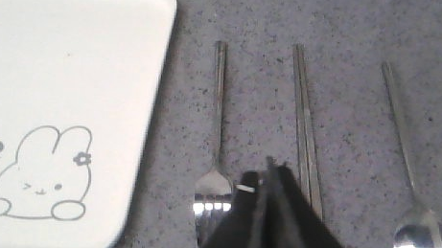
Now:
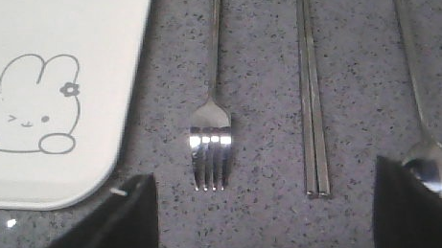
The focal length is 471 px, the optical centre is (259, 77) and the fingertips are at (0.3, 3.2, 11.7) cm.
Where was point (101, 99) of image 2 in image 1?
[111, 167]
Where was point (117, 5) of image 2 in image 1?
[129, 80]
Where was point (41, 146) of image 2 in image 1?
[53, 212]
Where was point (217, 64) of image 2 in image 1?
[221, 135]
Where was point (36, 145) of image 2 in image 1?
[49, 211]
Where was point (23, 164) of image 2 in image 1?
[35, 229]
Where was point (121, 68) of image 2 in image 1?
[131, 138]
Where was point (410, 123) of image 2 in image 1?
[403, 190]
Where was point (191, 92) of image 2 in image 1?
[195, 161]
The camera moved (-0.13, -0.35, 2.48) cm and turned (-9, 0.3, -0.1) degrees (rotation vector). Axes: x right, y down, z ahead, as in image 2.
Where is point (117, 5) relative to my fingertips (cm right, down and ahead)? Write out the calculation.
In image 1: (129, 80)
Lens distortion: small
Without the rotation = (129, 80) rotated by (9, -0.3, 0.1) degrees = (125, 5)
Disparity in x = 125 - 117 = 8 px, too small to triangulate
Estimated depth ~ 33.9 cm
Right of the camera = (x - centre x) * depth / focal length = (117 - 259) * 33.9 / 471 = -10.2 cm
Down from the camera = (y - centre y) * depth / focal length = (5 - 77) * 33.9 / 471 = -5.2 cm
Offset = (right, down, depth) - fingertips = (-10.2, -5.2, 33.9) - (0.3, 3.2, 11.7) = (-10.5, -8.4, 22.2) cm
Is that point where the fingertips would close? no
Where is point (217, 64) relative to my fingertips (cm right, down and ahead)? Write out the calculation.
In image 1: (221, 135)
Lens distortion: small
Without the rotation = (221, 135) rotated by (9, -0.3, 0.1) degrees = (219, 61)
Disparity in y = 61 - 64 = -3 px, too small to triangulate
Estimated depth ~ 31.6 cm
Right of the camera = (x - centre x) * depth / focal length = (217 - 259) * 31.6 / 471 = -2.8 cm
Down from the camera = (y - centre y) * depth / focal length = (64 - 77) * 31.6 / 471 = -0.9 cm
Offset = (right, down, depth) - fingertips = (-2.8, -0.9, 31.6) - (0.3, 3.2, 11.7) = (-3.1, -4.1, 19.9) cm
Is that point where the fingertips would close? no
